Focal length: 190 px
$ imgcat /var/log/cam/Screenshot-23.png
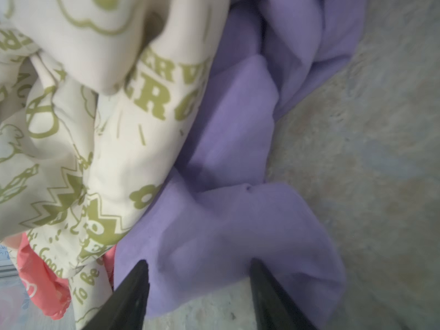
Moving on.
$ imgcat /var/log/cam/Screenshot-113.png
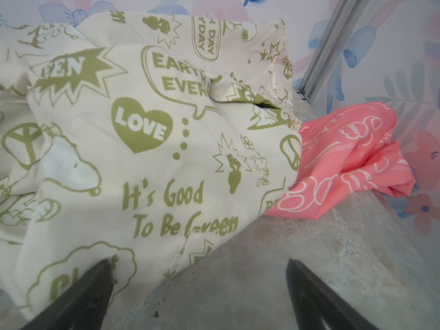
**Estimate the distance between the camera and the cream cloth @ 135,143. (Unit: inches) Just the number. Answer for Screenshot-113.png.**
3.3

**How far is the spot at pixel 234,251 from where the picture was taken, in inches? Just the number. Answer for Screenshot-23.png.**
3.6

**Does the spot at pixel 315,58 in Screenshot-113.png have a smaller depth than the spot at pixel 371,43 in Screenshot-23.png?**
no

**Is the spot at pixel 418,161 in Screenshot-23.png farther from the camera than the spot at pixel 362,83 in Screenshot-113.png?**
no

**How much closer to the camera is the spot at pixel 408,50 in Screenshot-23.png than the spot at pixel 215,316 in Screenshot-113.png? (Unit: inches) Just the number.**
2.1

